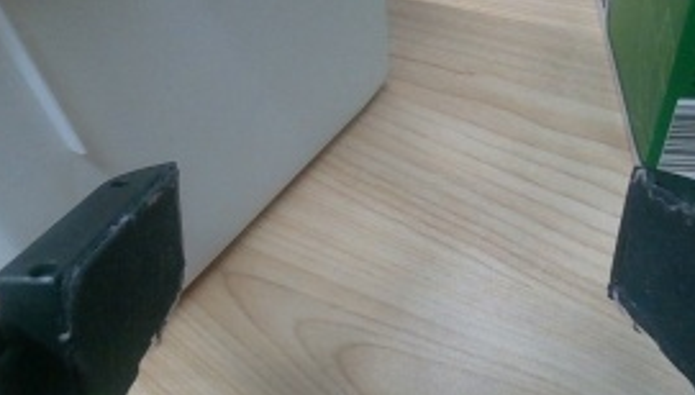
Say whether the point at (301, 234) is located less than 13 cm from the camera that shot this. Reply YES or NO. NO
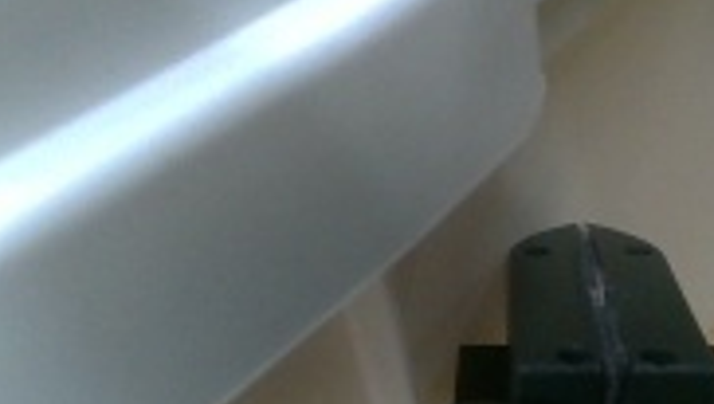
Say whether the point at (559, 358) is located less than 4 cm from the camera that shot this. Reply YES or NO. NO
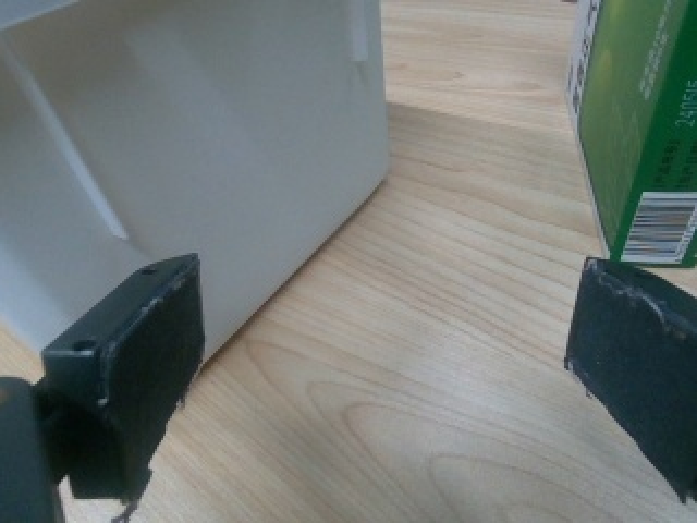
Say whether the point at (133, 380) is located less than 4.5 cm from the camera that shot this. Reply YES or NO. NO
